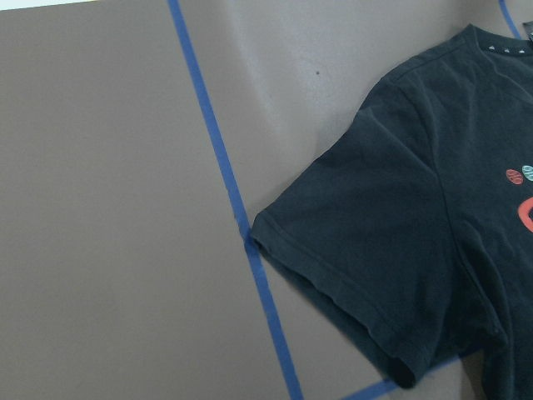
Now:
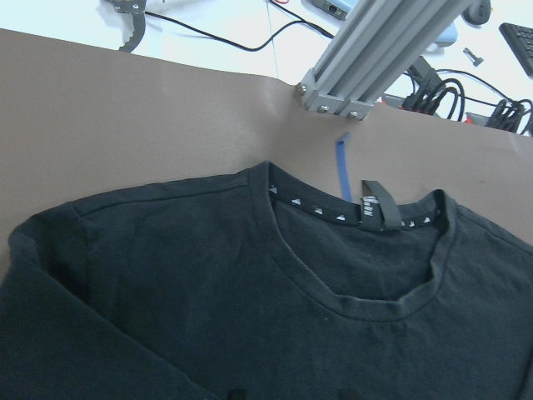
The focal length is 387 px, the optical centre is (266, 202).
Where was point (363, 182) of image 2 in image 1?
[524, 24]
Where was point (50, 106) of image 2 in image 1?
[339, 24]
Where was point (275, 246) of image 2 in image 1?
[494, 77]
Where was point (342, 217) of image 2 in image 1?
[522, 51]
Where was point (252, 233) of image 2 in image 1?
[479, 72]
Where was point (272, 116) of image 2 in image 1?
out of view
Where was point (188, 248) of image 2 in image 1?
[451, 89]
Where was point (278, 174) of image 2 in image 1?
[477, 31]
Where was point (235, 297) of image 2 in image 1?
[485, 110]
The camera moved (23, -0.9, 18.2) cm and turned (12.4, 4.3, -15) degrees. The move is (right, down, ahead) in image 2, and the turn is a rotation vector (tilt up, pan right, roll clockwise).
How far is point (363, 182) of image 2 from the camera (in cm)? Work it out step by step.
In image 1: (524, 24)
Lens distortion: small
Without the rotation = (524, 24) rotated by (-12.4, -4.3, 15) degrees = (495, 183)
Shift in x = 495 - 363 = 132 px
Pixels from centre = 495 - 266 = 229 px
Depth = (focal length · move right - pixels from centre · move ahead) / shift = (387 · 23 - 229 · 18.2) / 132 = (8901 - 4167.8) / 132 = 4733.2 / 132 = 35.9 cm
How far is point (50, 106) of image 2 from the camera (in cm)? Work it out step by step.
In image 1: (339, 24)
Lens distortion: small
Without the rotation = (339, 24) rotated by (-12.4, -4.3, 15) degrees = (335, 137)
Shift in x = 335 - 50 = 285 px
Pixels from centre = 335 - 266 = 69 px
Depth = (focal length · move right - pixels from centre · move ahead) / shift = (387 · 23 - 69 · 18.2) / 285 = (8901 - 1255.8) / 285 = 7645.2 / 285 = 26.8 cm
